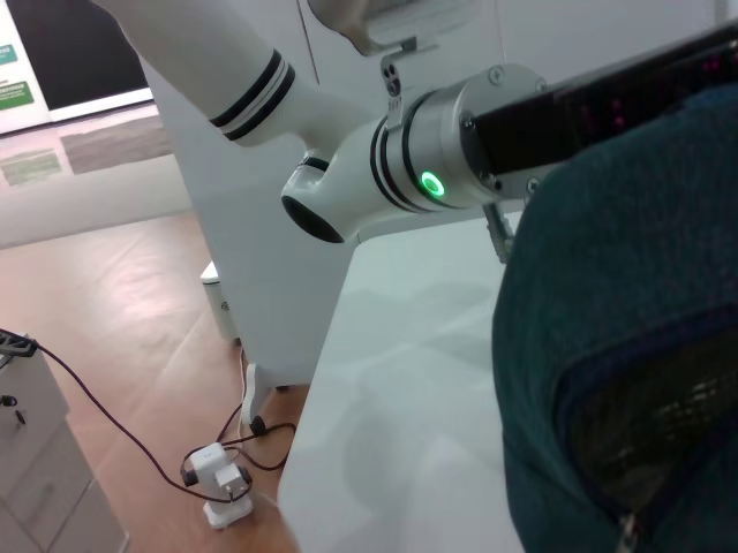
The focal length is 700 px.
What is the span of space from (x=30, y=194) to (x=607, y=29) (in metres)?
4.504

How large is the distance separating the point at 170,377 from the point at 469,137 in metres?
2.301

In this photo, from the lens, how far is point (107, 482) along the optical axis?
1.918m

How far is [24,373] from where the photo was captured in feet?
4.214

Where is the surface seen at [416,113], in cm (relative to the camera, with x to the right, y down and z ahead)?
(1.8, -7.4, 31.3)

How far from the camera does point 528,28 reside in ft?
4.038

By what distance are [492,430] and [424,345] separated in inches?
4.78

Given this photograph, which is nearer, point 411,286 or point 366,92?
point 411,286

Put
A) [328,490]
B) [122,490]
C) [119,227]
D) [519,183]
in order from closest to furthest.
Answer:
[519,183]
[328,490]
[122,490]
[119,227]

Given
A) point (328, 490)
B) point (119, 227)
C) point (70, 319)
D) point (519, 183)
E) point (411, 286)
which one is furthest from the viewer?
point (119, 227)

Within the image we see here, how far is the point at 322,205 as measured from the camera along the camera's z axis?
404mm

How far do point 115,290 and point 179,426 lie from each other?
4.588ft

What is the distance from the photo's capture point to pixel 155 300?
3.103 meters

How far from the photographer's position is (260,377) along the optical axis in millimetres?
1954

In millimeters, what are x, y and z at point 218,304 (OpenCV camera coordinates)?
(-537, 87, 2375)

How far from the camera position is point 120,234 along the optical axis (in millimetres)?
4159

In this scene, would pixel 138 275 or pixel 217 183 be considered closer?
pixel 217 183

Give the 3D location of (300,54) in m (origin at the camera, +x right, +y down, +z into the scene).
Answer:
(-0.148, -0.437, 1.362)

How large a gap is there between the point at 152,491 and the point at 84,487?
41.6 centimetres

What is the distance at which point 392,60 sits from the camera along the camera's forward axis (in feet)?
1.042

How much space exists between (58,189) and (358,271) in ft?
15.267

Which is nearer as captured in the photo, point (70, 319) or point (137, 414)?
point (137, 414)

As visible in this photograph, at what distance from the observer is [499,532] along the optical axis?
0.352 m
